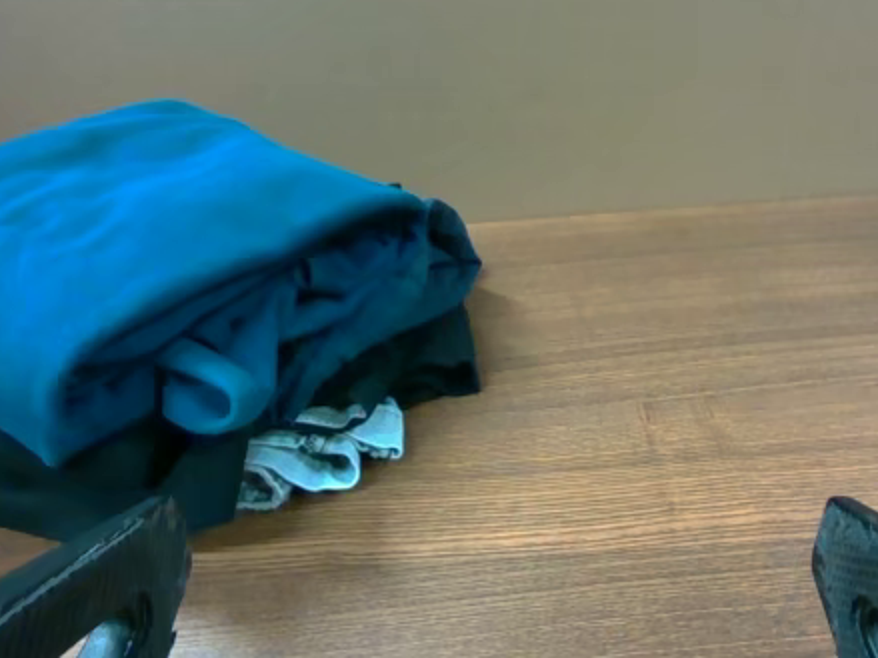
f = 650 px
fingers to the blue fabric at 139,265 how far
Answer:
Something like 0.214 m.
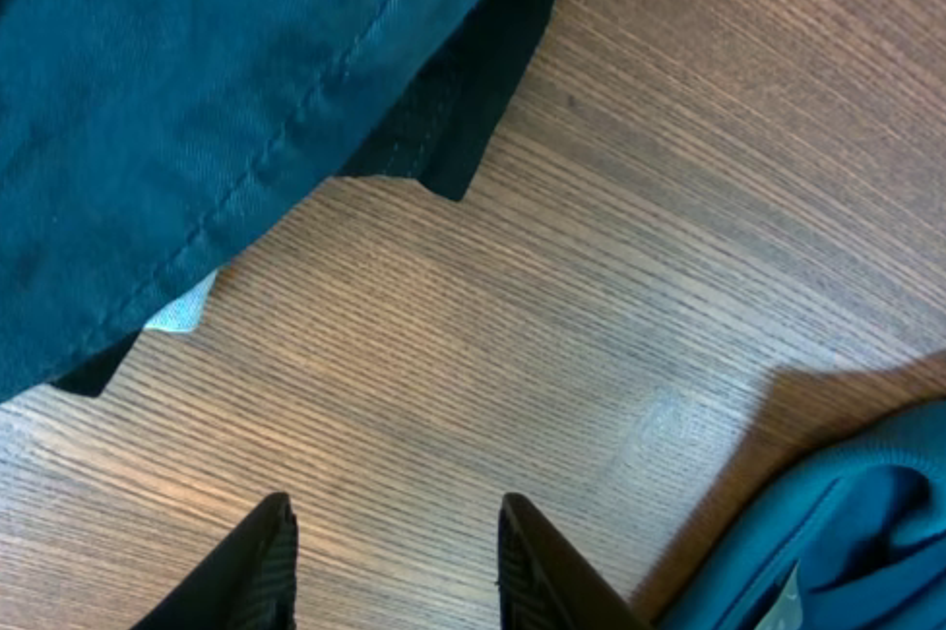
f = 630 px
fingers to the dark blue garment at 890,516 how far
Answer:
Something like 0.206 m.
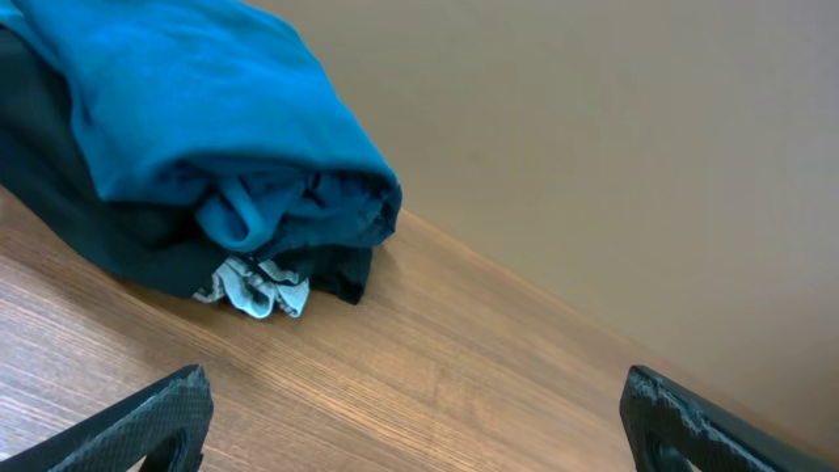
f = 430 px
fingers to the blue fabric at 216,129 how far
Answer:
Something like 0.187 m.
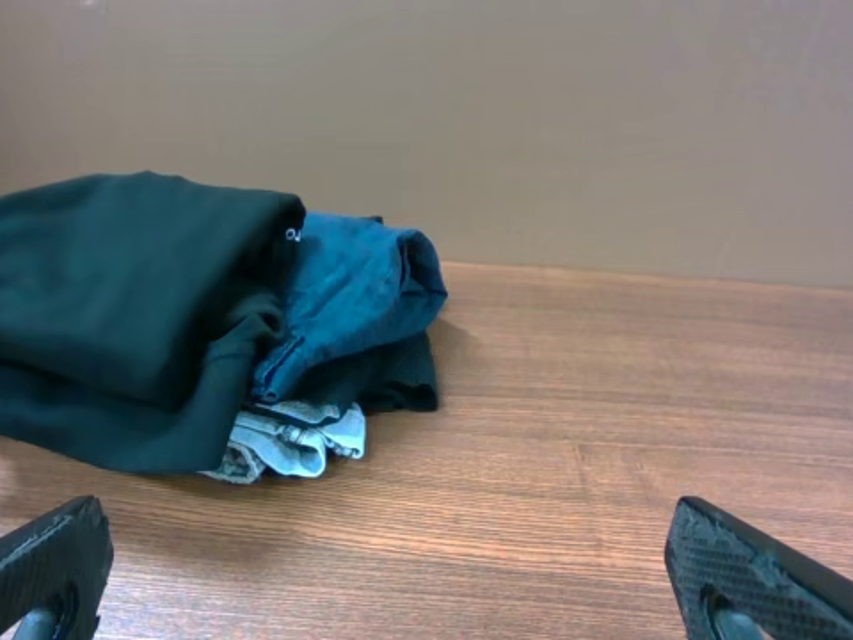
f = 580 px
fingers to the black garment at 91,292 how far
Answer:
Something like 0.271 m.
